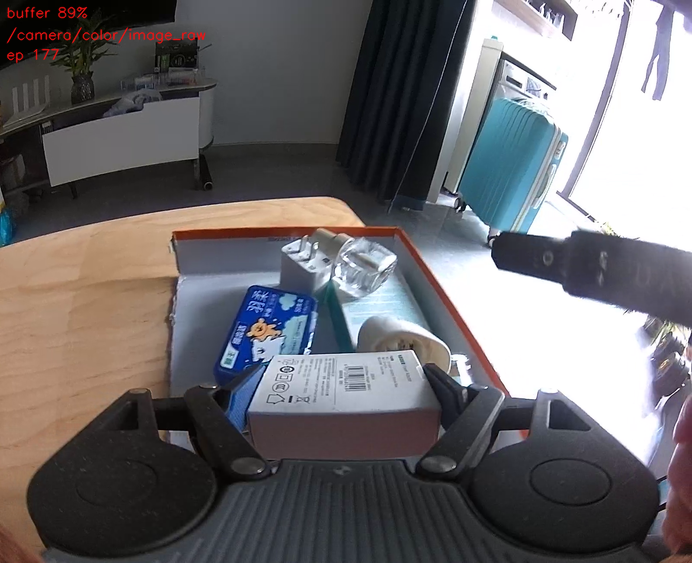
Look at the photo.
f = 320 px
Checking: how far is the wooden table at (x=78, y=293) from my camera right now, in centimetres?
23.9 centimeters
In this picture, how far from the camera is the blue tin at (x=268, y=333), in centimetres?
20.1 centimeters
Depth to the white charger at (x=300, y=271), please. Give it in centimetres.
23.5 centimeters
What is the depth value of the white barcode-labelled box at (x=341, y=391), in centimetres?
12.1 centimeters
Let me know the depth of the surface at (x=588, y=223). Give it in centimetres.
183.4 centimeters
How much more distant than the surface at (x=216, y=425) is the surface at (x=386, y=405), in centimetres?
3.9 centimeters
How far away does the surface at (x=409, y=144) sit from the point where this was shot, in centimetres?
110.3 centimeters
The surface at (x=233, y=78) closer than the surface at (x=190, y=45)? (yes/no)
No
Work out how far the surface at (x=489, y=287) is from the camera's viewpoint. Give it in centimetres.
105.0 centimeters
